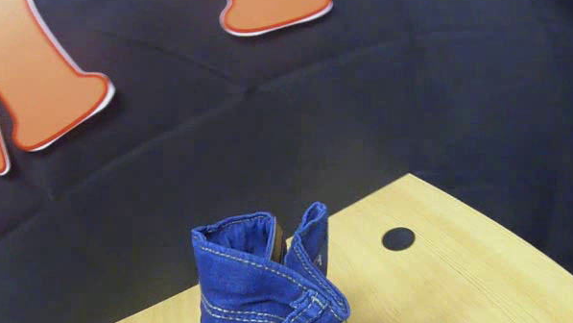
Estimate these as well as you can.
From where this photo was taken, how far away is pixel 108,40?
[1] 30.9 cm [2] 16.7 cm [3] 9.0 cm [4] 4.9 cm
1

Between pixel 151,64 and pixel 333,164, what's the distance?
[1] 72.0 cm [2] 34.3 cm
2

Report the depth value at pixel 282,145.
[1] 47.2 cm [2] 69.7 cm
1

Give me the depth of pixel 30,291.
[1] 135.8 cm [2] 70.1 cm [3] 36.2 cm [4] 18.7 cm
3

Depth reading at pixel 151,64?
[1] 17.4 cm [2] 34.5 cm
2

